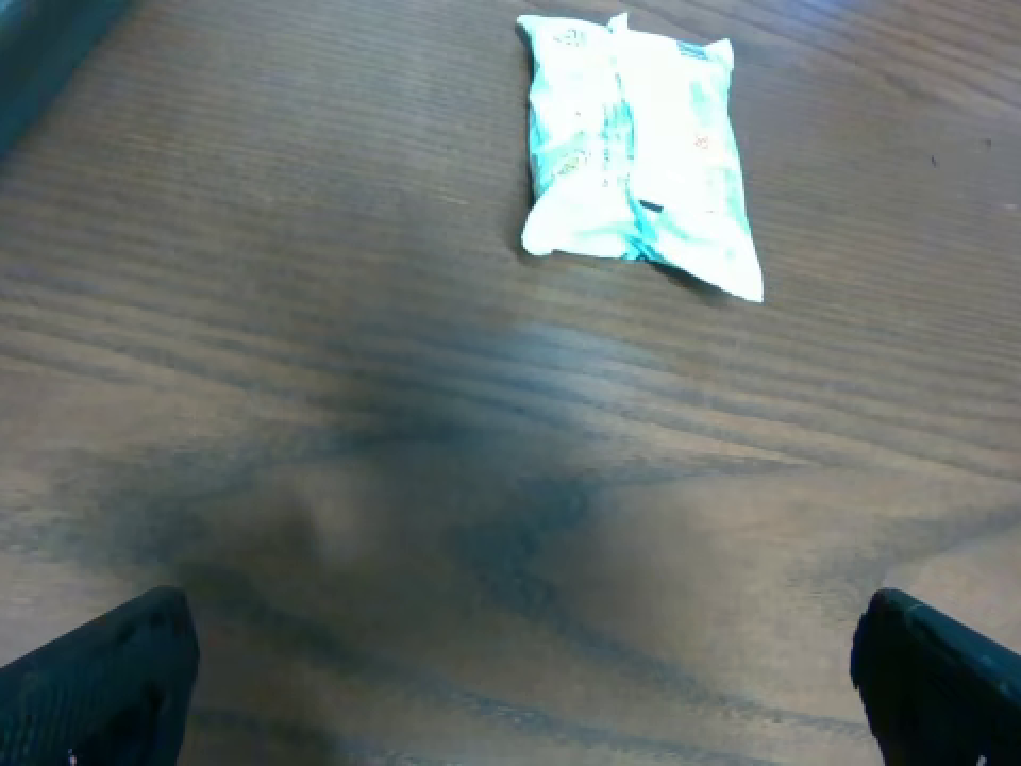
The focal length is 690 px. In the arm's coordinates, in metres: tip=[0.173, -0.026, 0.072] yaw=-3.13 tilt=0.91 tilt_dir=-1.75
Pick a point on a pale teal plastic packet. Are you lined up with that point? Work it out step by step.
Pale teal plastic packet: pixel (634, 160)
Going straight down, the gripper lands at: (431, 660)
Gap right in the image ≈ 0.057 m
Gap up in the image ≈ 0.159 m
Image right, in the arm's axes = (cos(yaw), sin(yaw)) = (cos(-3.13), sin(-3.13)) = (-1.000, -0.012)
Image up, in the arm's axes = (-sin(yaw), cos(yaw)) = (0.012, -1.000)
Move = gap right × image right + gap up × image up = 0.057 × (-1.000, -0.012) + 0.159 × (0.012, -1.000) = (-0.055, -0.160) m
Target = tip + move = (0.173, -0.026) + (-0.055, -0.160) = (0.118, -0.186) m
Length of the move = √((-0.055)² + (-0.160)²) = 0.169 m
Lined up (within 0.02 m)? 0.169 ≥ 0.02, so no
